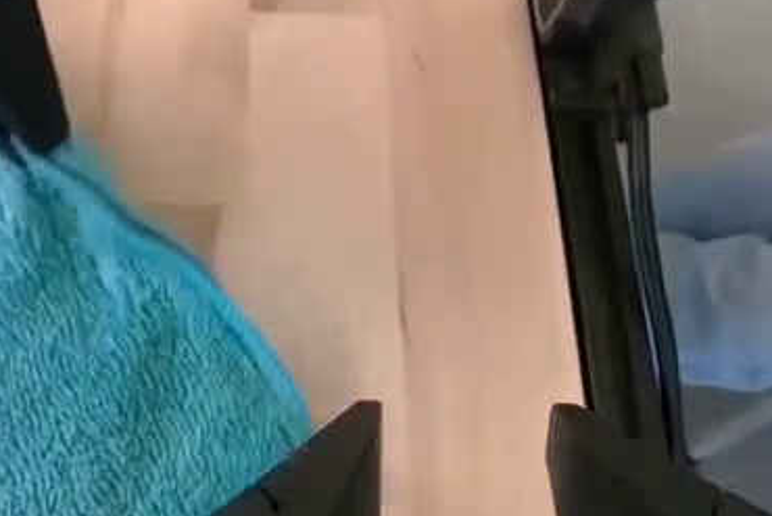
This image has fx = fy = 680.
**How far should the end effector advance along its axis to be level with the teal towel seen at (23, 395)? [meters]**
0.054

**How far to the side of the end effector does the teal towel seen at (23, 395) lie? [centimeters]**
left by 10.8

